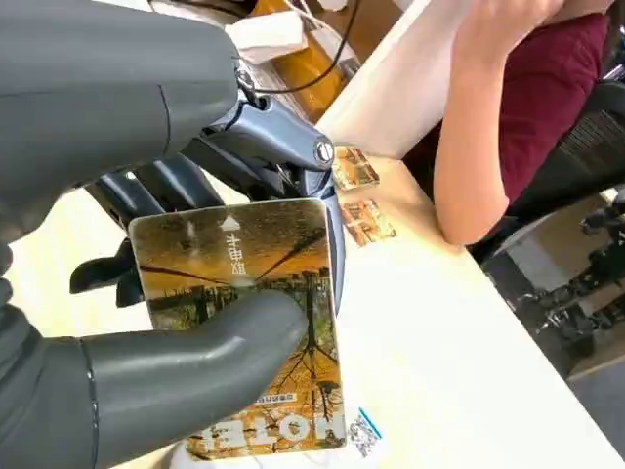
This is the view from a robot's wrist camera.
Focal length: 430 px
The spot at pixel [474, 93] lies at roughly 41.8 centimeters from the camera.
As the crow flies, the spot at pixel [506, 38] to the spot at pixel [574, 191] is 59.9 centimeters.
Going straight from the spot at pixel [471, 63] to the spot at pixel [474, 93] covers 2.8 centimeters.
The distance from the camera to the spot at pixel [556, 61] is 53.7 centimeters.
